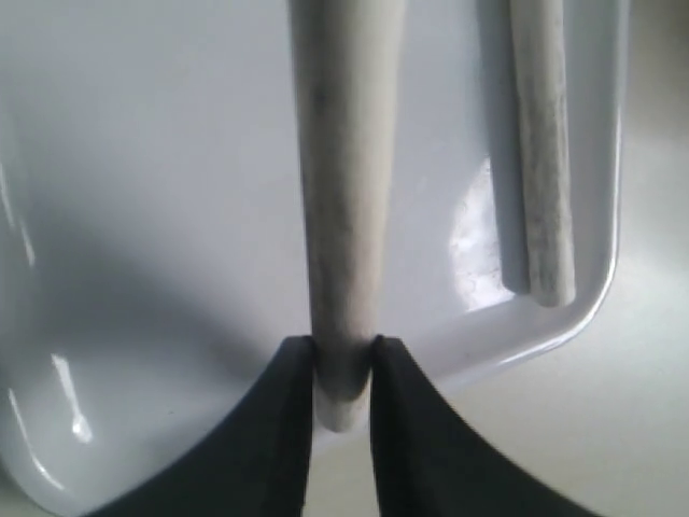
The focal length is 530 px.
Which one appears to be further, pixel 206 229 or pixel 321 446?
pixel 321 446

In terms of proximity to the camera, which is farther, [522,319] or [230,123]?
[522,319]

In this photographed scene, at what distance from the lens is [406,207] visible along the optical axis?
0.530ft

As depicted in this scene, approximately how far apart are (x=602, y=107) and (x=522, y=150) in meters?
0.034

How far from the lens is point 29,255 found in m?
0.118

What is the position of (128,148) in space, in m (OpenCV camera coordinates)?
(-0.049, -0.020, 0.123)

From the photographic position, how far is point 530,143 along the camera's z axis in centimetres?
17.6

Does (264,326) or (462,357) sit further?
(462,357)

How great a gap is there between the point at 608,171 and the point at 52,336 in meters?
0.182

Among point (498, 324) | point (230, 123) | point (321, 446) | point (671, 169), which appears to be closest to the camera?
point (230, 123)

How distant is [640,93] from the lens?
0.197 meters

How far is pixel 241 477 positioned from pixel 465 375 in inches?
5.42

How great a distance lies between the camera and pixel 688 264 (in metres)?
0.236

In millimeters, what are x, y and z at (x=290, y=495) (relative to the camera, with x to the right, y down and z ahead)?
(-8, 38, 77)

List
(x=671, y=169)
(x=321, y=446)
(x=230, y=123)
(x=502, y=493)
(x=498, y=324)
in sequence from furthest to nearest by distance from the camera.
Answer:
1. (x=671, y=169)
2. (x=498, y=324)
3. (x=321, y=446)
4. (x=230, y=123)
5. (x=502, y=493)

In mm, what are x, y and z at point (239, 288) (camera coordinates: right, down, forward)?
(-28, 14, 142)

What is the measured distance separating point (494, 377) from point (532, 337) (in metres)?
0.021

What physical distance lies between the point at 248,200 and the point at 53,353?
58 millimetres

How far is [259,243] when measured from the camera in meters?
0.142

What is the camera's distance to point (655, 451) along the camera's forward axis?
0.845 ft

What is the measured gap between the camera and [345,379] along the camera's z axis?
0.114m

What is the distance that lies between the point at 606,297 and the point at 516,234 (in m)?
0.061

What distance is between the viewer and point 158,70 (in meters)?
0.122
